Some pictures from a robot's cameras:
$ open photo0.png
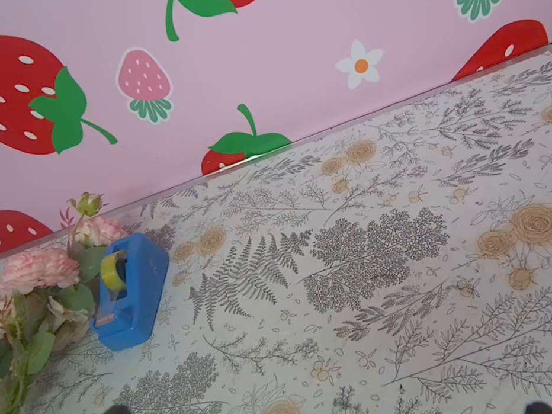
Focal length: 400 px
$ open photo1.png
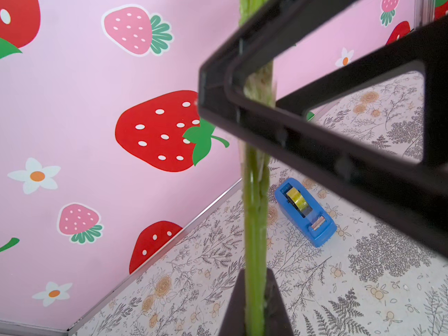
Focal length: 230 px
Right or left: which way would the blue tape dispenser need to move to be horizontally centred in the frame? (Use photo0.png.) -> right
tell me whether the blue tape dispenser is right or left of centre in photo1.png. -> right
